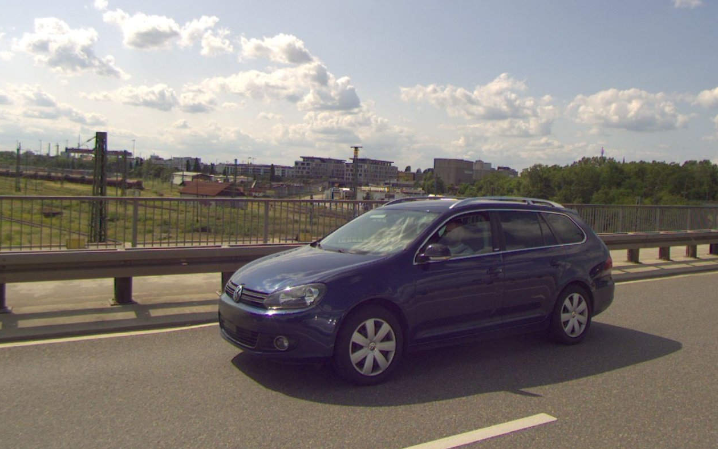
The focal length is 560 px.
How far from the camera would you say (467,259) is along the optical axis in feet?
17.1

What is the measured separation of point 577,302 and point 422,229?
186 cm

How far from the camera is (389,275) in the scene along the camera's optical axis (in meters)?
4.77

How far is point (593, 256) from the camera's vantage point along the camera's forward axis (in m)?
6.24

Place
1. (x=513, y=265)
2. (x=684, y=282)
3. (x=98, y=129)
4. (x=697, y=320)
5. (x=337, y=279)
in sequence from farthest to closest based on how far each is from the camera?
(x=98, y=129)
(x=684, y=282)
(x=697, y=320)
(x=513, y=265)
(x=337, y=279)

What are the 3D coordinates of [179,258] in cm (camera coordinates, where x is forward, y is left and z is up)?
(675, 218, -39)

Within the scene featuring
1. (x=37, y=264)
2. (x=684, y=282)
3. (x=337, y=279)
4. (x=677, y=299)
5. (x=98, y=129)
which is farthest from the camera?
(x=98, y=129)

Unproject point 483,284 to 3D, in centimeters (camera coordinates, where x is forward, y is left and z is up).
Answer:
(531, -115, -53)

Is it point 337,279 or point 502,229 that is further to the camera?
point 502,229

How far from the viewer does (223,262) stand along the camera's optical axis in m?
7.05

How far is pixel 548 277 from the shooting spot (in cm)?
575

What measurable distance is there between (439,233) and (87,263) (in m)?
3.98

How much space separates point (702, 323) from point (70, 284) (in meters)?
7.77

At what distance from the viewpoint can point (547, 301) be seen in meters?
5.68

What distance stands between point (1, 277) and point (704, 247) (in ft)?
51.5

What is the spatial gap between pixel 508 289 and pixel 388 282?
1.52 metres

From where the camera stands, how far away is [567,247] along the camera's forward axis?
19.7ft

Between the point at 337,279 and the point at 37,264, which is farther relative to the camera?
the point at 37,264

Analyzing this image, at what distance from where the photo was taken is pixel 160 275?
25.9ft

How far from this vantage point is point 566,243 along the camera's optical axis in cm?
603

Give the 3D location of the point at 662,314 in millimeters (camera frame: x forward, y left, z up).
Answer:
(7326, -3833, -1088)

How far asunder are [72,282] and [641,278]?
934cm

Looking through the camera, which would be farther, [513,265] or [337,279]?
[513,265]
